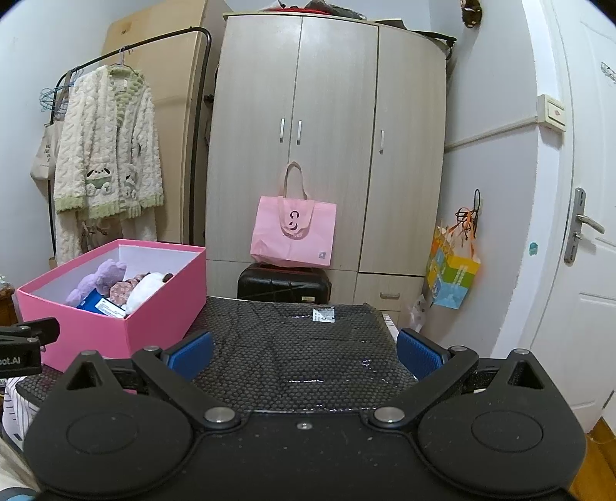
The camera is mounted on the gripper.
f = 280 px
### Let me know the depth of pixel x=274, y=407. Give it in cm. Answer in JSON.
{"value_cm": 30.6}

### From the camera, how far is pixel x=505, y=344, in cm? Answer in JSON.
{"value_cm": 68.0}

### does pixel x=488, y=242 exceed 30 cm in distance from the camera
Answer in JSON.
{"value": true}

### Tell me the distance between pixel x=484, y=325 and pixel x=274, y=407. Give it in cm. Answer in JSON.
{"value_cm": 75.6}

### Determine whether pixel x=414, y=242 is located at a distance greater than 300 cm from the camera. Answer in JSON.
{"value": false}

